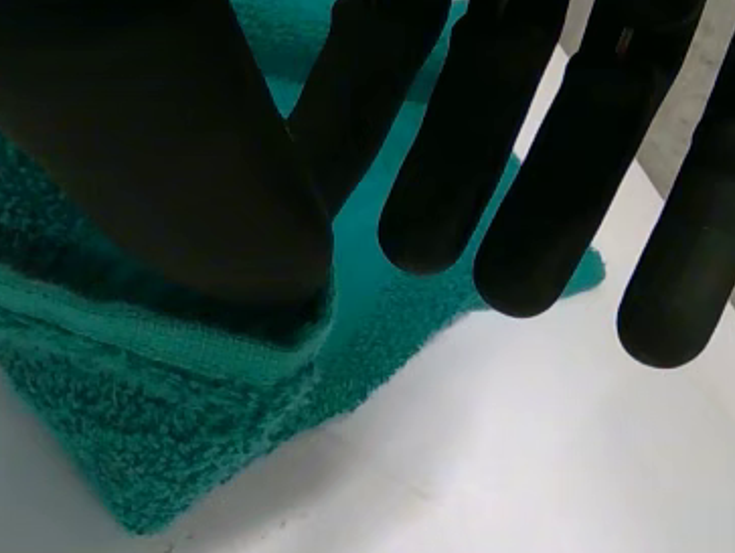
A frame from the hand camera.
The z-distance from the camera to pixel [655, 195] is 62.6 centimetres.
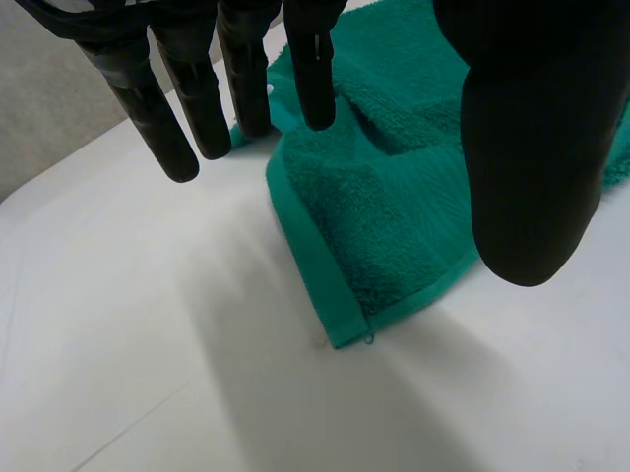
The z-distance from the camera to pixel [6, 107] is 52.9 centimetres.
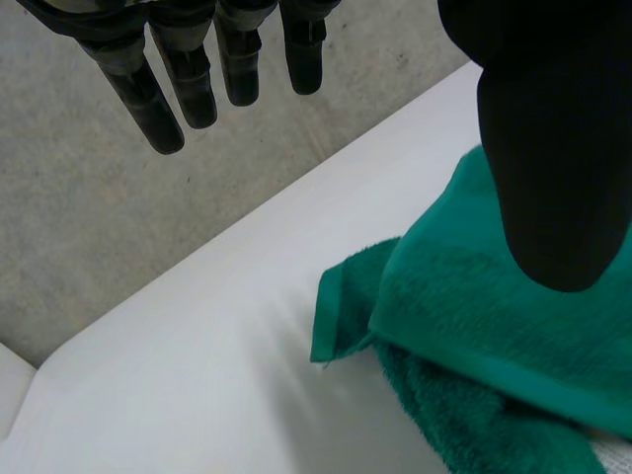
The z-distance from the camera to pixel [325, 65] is 62.9 centimetres.
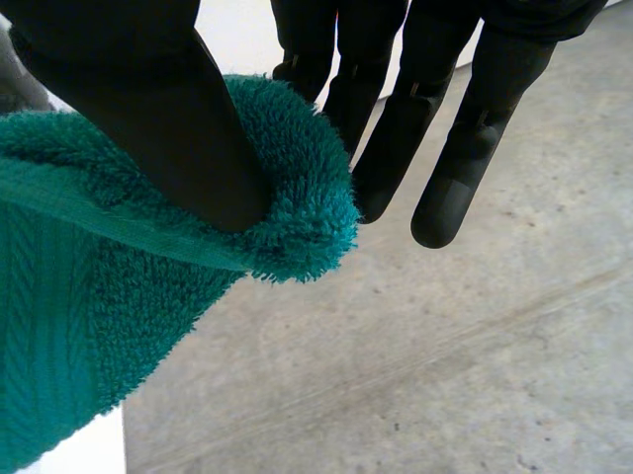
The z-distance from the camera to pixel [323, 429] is 59.7 centimetres.
